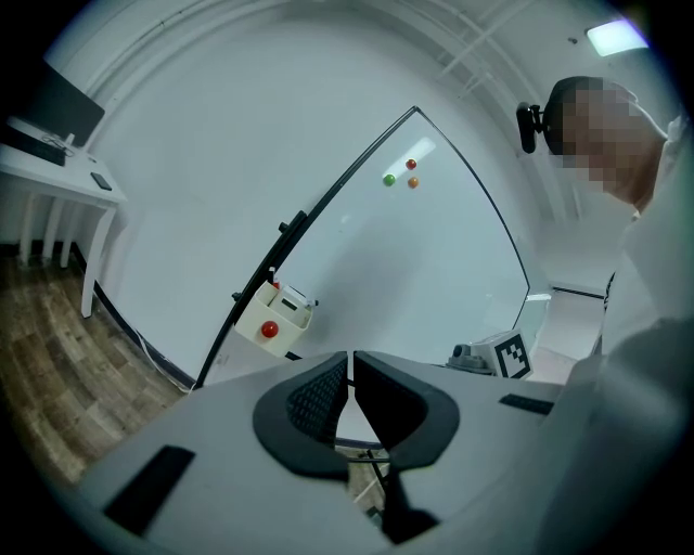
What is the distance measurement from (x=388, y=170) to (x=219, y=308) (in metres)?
0.580

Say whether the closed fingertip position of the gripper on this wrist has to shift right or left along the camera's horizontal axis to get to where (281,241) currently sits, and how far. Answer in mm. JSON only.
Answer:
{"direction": "left", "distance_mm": 162}

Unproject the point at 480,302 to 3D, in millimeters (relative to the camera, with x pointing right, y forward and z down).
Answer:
(547, 564, 115)

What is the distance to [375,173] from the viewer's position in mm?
401

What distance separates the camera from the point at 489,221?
533 mm

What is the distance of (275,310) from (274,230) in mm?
190

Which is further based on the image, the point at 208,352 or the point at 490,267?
the point at 490,267

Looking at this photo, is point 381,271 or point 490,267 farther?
point 490,267

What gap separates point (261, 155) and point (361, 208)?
0.953ft

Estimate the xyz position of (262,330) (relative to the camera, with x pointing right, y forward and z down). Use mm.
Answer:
(-150, 261, 97)

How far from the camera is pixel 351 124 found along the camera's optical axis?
36.7cm

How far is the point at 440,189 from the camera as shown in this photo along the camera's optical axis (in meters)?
0.456

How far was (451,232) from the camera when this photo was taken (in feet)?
1.583

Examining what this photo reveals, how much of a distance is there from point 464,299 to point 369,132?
64.3cm

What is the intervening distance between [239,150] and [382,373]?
52.8 centimetres

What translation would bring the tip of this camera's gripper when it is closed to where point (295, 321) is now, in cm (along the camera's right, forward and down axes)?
(-11.2, 19.7, 3.8)

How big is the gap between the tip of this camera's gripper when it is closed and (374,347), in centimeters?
38.9

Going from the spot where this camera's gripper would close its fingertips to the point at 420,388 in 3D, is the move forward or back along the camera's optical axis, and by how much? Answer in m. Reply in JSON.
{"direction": "back", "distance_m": 0.050}

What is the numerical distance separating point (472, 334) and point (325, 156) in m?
0.830

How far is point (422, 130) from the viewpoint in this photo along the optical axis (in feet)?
1.376

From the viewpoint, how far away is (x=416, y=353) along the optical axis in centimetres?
50.4

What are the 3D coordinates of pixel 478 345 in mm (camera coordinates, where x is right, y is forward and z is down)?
(168, 169, 90)

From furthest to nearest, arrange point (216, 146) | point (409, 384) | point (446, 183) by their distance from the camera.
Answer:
point (446, 183) > point (216, 146) > point (409, 384)

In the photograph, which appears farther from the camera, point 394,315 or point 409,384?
point 394,315

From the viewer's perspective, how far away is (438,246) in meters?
0.474

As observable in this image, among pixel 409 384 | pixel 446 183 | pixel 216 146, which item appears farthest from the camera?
pixel 446 183

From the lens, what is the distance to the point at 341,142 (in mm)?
368
